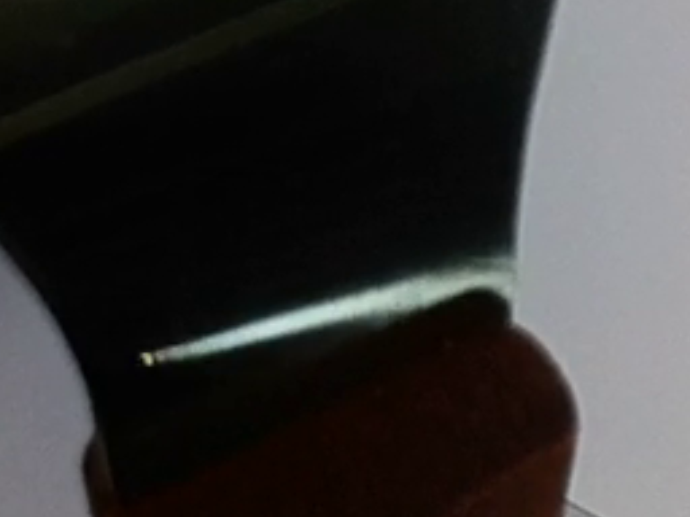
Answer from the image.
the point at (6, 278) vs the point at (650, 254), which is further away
point at (6, 278)

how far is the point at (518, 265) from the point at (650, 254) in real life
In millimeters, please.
55

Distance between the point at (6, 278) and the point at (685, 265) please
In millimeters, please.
294

